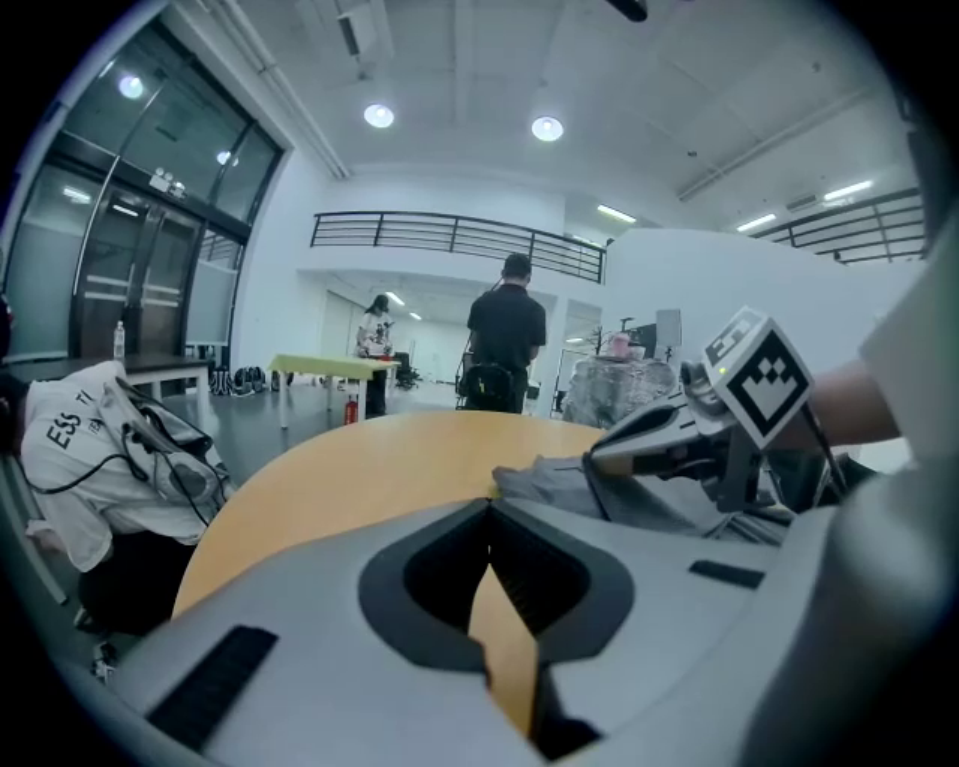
Prompt: Is the shirt located at column 507, row 324's width under 3 ft? Return a boolean.
Response: true

Prompt: In this picture, how far from the camera is the shirt located at column 507, row 324?
Response: approx. 4.2 ft

